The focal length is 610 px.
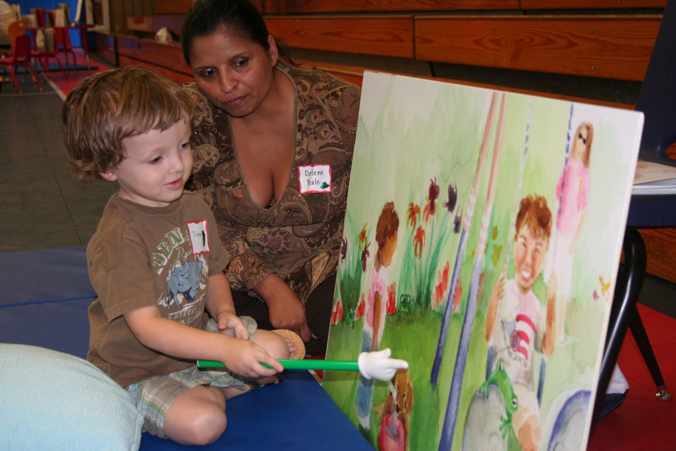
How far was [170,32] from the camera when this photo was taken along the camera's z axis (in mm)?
8617

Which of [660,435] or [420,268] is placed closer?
[420,268]

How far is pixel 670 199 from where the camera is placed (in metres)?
0.92

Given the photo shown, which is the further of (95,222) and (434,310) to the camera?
(95,222)

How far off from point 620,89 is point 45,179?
12.9 ft

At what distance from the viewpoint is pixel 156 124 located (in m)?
1.18

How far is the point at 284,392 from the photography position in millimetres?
1466

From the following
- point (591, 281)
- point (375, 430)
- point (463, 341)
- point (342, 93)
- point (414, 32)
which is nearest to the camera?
point (591, 281)

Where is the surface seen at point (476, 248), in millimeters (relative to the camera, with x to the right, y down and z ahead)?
(206, 34, 916)

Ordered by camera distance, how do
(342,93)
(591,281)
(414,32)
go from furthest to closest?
(414,32), (342,93), (591,281)

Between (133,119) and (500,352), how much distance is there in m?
0.79

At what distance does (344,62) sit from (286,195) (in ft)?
10.4

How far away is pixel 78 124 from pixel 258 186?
645mm

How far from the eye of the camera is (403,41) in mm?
3621

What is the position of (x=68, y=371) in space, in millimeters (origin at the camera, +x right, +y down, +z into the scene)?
(-543, 295, 1233)

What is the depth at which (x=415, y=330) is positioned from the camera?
1.07 meters

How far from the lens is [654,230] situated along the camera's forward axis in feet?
7.54

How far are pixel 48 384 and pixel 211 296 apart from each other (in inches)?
15.7

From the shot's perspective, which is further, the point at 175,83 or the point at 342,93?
the point at 342,93

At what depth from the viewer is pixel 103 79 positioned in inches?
48.8

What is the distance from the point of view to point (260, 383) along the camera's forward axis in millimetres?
1506

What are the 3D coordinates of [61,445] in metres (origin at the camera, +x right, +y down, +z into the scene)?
(-0.51, 0.41, 1.13)

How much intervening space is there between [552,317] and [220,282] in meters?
0.91
